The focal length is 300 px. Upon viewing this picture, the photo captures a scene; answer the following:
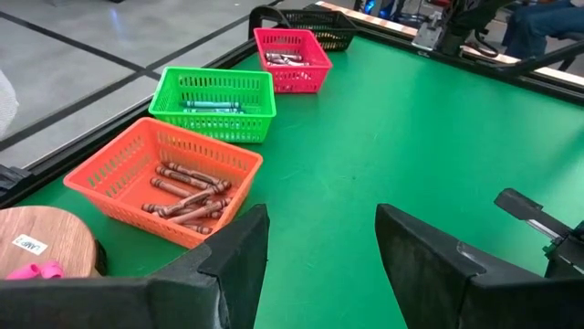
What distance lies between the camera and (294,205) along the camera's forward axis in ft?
1.254

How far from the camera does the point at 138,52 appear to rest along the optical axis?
2071 millimetres

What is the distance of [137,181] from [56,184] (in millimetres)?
88

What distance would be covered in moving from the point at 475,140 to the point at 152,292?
0.625m

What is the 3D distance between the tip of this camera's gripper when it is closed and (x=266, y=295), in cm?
20.7

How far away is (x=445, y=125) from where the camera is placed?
1.883 ft

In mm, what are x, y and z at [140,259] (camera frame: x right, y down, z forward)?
(-151, 94, 290)

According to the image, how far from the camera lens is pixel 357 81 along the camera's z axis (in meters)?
0.668

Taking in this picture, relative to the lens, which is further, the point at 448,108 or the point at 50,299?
the point at 448,108

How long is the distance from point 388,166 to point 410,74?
1.156 ft

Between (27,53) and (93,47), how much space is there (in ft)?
1.233

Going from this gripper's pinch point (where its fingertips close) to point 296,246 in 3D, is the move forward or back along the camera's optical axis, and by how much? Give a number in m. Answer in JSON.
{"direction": "forward", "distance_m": 0.225}

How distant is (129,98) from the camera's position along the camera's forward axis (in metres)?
1.700

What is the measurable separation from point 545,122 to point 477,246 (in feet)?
1.506

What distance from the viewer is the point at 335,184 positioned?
425mm

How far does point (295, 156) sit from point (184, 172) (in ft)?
0.528

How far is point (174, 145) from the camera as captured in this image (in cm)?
37.7

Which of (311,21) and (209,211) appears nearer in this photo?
(209,211)

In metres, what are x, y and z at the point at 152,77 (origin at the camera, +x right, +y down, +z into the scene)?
(-0.926, -0.567, 1.922)

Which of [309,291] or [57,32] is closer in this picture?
[309,291]

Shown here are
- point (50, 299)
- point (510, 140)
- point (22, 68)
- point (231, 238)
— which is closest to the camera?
point (50, 299)

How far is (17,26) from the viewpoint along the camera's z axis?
7.081 ft

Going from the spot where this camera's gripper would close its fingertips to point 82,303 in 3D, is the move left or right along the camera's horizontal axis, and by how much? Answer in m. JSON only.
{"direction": "left", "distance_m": 0.036}

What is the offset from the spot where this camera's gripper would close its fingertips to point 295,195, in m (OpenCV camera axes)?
(-0.009, 0.022, 0.286)

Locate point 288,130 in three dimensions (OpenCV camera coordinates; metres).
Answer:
(-0.010, -0.057, 0.500)

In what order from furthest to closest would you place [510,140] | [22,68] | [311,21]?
[22,68] > [311,21] > [510,140]

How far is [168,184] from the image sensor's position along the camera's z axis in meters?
0.366
